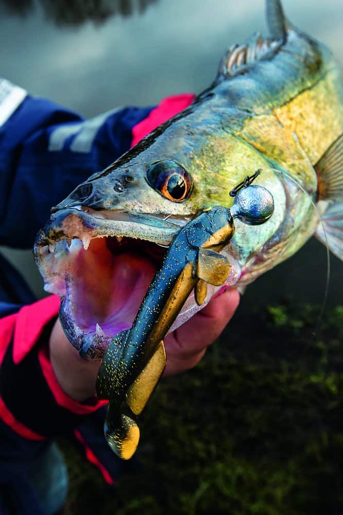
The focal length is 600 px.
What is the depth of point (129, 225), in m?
0.263
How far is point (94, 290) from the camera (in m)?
0.289
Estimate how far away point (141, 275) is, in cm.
29.4
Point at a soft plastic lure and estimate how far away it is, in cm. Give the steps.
Position in the image: (164, 308)
Endpoints: (106, 438), (256, 174)
Apparent size = √((256 - 106)² + (438 - 174)²) = 304 px
Real size ≈ 12.0 cm
Depth = focal length · real size / apparent size = 600 · 12.0 / 304 = 23.7 cm
